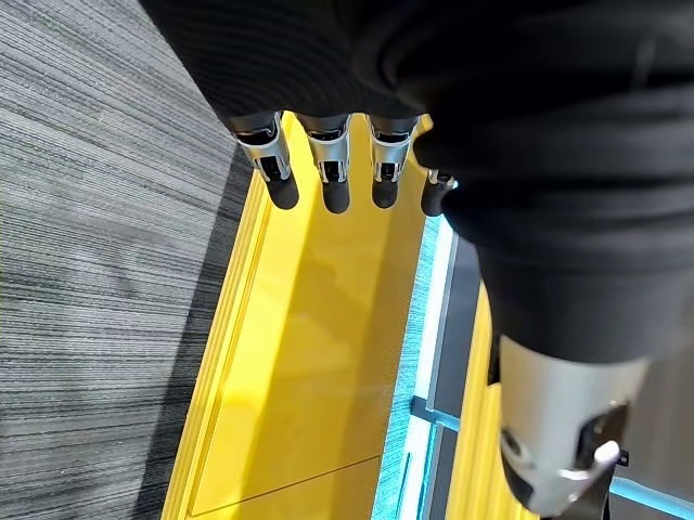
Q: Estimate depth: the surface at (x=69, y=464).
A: It's about 42.2 centimetres away.
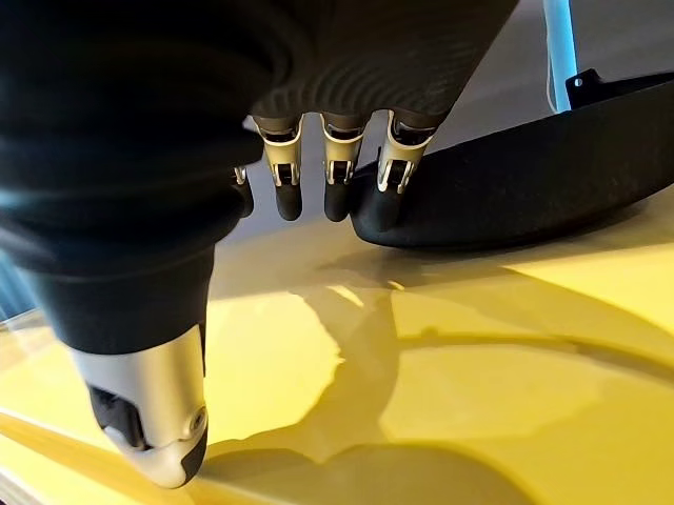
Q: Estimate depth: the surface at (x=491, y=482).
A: It's about 7.7 centimetres away.
